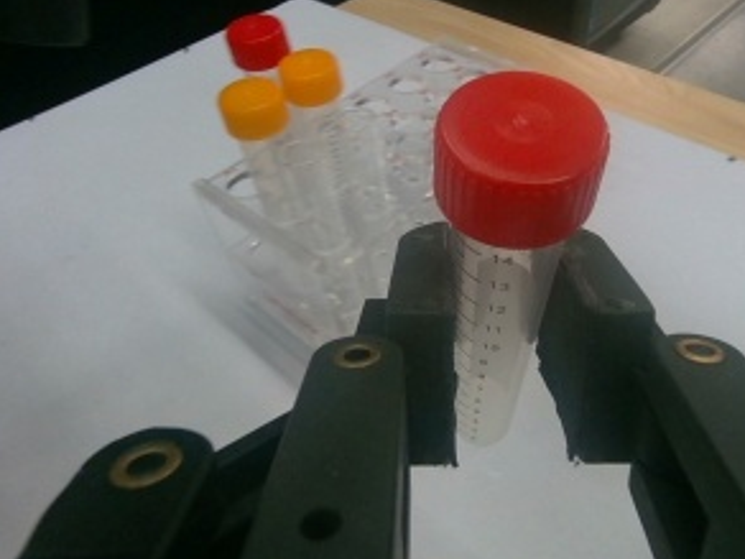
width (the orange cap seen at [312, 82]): 0.019 m
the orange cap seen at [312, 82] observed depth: 0.184 m
